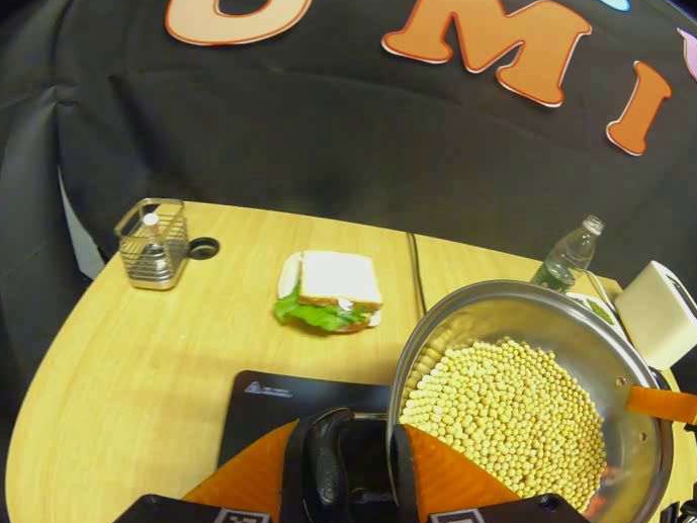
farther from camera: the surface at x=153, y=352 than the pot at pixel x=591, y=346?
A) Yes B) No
A

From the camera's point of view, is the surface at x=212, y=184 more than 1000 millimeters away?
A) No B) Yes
A

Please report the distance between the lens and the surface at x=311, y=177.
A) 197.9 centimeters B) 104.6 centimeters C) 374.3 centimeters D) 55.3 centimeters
D

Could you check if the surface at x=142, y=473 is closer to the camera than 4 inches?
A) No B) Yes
A

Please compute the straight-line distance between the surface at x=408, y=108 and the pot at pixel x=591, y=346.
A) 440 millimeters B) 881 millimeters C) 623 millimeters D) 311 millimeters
A

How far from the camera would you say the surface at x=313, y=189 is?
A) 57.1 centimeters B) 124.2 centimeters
A

